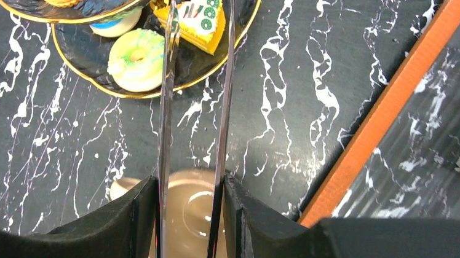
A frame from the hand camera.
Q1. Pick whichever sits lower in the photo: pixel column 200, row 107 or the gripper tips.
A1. the gripper tips

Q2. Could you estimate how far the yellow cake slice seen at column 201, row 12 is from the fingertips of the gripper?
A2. 18.8 cm

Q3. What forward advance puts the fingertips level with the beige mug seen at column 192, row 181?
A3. 3.3 cm

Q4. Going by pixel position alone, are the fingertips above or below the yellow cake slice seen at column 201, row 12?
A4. below

